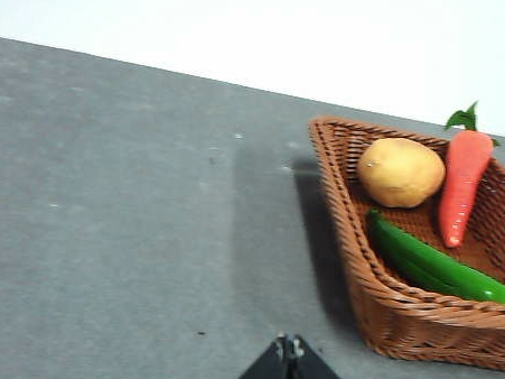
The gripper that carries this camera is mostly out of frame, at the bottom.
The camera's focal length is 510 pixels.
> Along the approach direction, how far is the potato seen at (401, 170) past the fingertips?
Looks like 13.2 inches.
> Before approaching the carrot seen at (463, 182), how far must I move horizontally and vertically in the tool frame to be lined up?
You'd move 6.2 inches right and 1.3 inches down.
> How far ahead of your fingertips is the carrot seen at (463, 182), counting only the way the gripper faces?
13.9 inches in the pointing direction.
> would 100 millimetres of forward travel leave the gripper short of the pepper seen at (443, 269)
yes
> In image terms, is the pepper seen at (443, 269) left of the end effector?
no
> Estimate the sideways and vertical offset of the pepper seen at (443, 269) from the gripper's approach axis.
Move 4.2 inches right and 2.6 inches down.
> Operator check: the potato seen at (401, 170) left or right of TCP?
Right, that's it.
